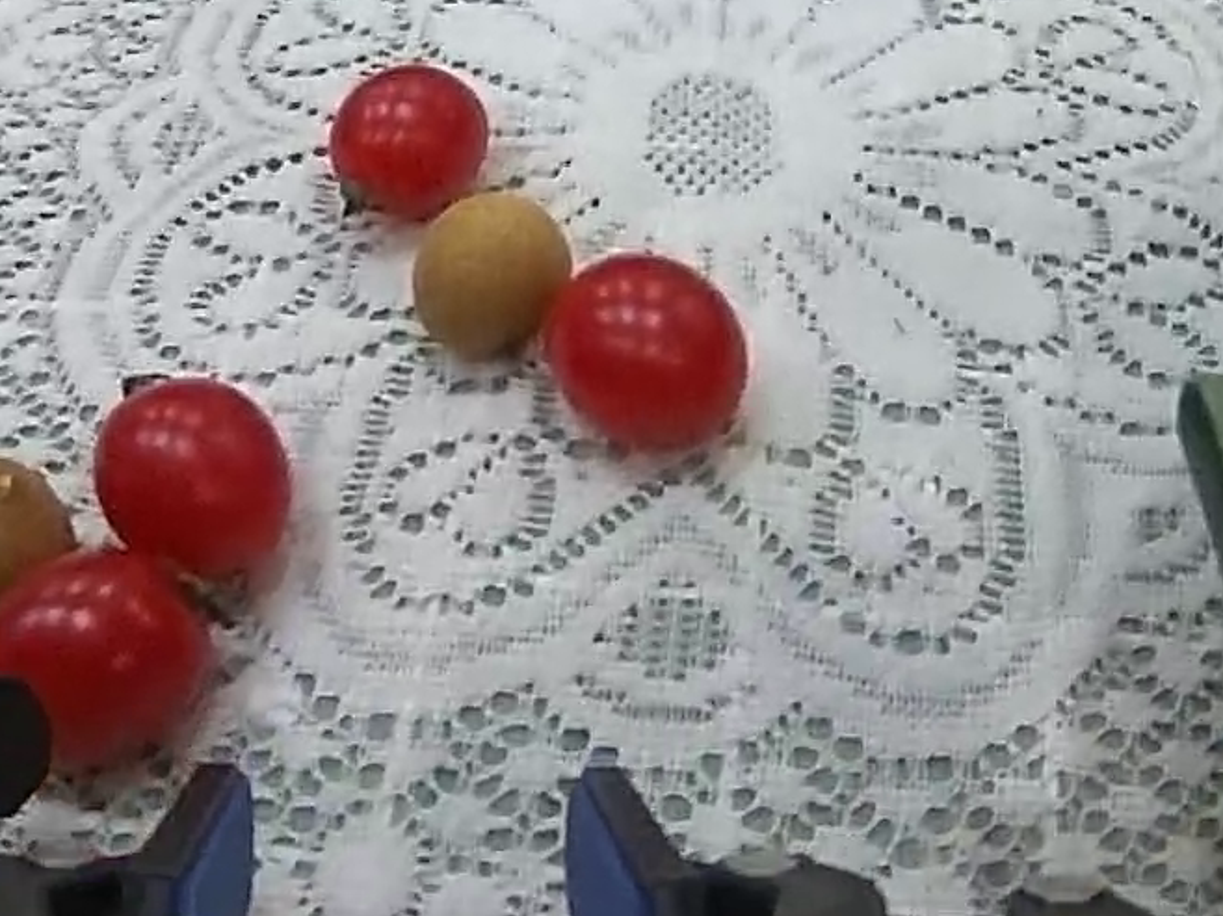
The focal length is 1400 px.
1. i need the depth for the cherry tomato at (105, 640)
18.8 cm
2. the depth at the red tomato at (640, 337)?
20.9 cm
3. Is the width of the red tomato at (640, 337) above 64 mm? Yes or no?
no
